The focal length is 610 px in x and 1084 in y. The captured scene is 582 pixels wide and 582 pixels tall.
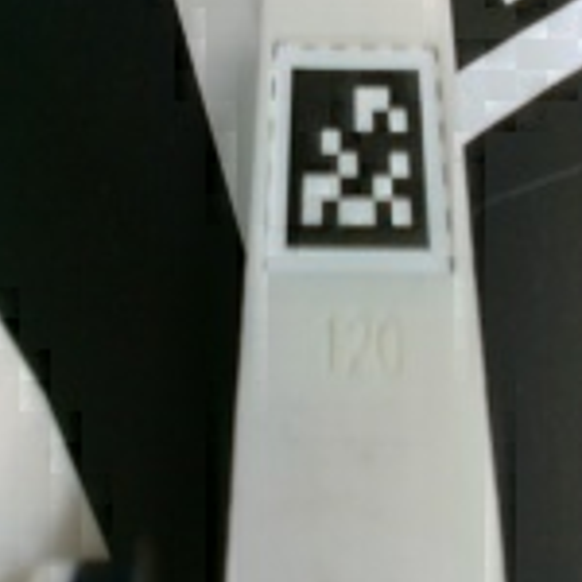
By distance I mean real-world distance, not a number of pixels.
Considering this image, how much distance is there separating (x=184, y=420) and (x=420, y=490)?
2.05 inches

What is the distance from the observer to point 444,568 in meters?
0.064

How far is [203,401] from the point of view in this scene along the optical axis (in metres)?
0.109

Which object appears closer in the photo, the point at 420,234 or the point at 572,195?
the point at 420,234

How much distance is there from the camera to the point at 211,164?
5.01 inches

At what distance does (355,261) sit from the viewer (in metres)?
0.079

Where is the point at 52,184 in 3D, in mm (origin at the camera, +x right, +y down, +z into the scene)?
(-48, -12, 128)

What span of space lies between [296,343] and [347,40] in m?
0.033

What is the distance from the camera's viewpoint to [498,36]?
13.5 cm

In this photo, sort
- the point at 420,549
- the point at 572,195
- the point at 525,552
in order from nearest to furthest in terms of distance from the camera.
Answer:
the point at 420,549 → the point at 525,552 → the point at 572,195

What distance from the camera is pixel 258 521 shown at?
68 mm

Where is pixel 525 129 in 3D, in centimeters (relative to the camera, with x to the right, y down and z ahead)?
(4.9, -1.9, 12.5)

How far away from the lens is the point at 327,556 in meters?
0.066

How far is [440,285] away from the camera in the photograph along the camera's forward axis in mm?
77

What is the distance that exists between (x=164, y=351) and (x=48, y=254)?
2.7 cm

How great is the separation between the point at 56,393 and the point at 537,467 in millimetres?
83

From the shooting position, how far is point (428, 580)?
0.210 feet

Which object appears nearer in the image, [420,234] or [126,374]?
[420,234]

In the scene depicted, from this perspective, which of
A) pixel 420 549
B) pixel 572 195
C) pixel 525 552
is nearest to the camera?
pixel 420 549

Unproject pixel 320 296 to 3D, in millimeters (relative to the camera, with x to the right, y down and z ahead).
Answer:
(4, 0, 78)

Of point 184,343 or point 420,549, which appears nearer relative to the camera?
point 420,549

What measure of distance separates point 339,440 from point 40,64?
0.328 feet

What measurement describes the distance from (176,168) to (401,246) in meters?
0.062
